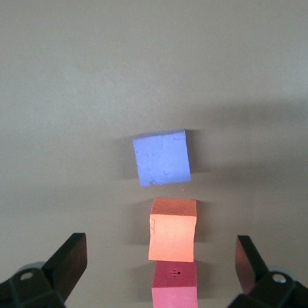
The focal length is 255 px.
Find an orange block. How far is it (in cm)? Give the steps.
Location: (172, 229)
Endpoints: (171, 261), (174, 199)
Span in the image = sqrt((174 - 171)^2 + (261 - 199)^2) = 62 px
Actual span: about 8.2 cm
Distance from the camera = focal length * actual span / span in the image = 255 * 8.2 / 62 = 33.7 cm
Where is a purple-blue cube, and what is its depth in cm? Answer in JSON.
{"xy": [161, 156], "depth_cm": 30.0}
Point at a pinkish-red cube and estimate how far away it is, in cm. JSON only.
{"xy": [173, 284], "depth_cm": 33.8}
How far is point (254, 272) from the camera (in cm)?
11.5
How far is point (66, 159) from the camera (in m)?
0.36
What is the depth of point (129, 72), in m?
0.34
